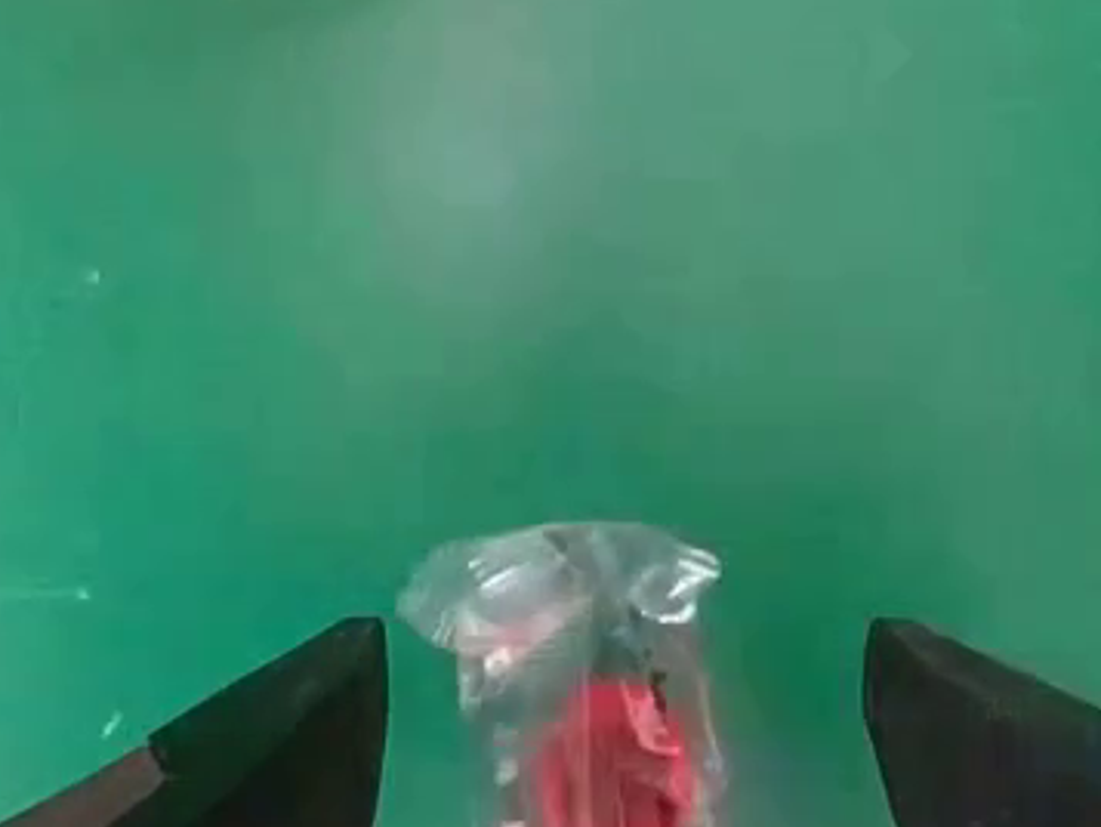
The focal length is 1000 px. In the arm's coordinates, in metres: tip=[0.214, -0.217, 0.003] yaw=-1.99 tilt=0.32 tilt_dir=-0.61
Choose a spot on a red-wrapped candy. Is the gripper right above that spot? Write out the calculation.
Red-wrapped candy: at (599, 813)
Spot straight below the gripper: (629, 655)
Error right in the picture ≈ -0.004 m
Error up in the picture ≈ -0.019 m
Picture right, in the arm's axes = (cos(yaw), sin(yaw)) = (cos(-1.99), sin(-1.99)) = (-0.407, -0.913)
Picture up, in the arm's axes = (-sin(yaw), cos(yaw)) = (0.913, -0.407)
Move = error right × picture right + error up × picture up = -0.004 × (-0.407, -0.913) + (-0.019) × (0.913, -0.407) = (-0.016, 0.011) m
New position = tip + move = (0.214, -0.217) + (-0.016, 0.011) = (0.198, -0.206) m
Distance to move = √((-0.016)² + 0.011²) = 0.019 m
Lined up (within 0.02 m)? 0.019 < 0.02, so yes
